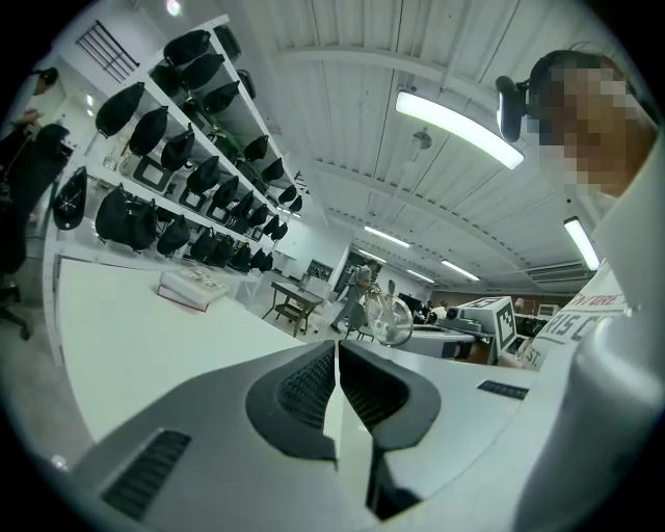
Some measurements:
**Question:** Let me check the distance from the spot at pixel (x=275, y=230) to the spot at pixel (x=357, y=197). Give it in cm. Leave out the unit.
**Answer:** 239.4

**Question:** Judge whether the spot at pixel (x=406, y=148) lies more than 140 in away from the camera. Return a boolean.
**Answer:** false

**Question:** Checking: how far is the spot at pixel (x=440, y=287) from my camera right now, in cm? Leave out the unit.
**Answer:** 416.3

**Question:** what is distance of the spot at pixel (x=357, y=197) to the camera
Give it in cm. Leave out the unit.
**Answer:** 342.5

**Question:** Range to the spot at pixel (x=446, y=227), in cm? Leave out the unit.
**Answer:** 275.9

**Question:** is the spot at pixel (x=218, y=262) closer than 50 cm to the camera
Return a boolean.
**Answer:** false

